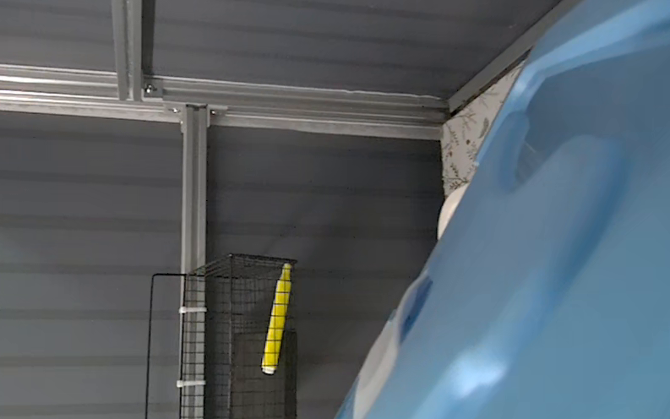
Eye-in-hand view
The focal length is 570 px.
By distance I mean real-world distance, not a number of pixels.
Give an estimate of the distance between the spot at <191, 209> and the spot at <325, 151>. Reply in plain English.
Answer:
Straight-line distance, the spot at <191, 209> to the spot at <325, 151>: 0.226 m.
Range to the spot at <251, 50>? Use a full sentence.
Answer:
The spot at <251, 50> sits 0.728 m from the camera.
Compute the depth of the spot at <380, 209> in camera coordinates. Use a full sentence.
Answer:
From where the picture was taken, the spot at <380, 209> is about 0.878 m away.
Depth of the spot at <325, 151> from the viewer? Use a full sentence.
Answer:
The spot at <325, 151> sits 0.872 m from the camera.
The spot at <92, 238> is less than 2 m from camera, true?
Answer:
Yes.
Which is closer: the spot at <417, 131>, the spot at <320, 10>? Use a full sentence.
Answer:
In the comparison between the spot at <417, 131> and the spot at <320, 10>, the closer to the camera is the spot at <320, 10>.
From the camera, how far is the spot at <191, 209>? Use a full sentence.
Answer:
The distance from the camera to the spot at <191, 209> comes out to 0.760 m.
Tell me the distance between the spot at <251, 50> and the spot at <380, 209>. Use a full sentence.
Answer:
From the spot at <251, 50> to the spot at <380, 209> it is 0.297 m.
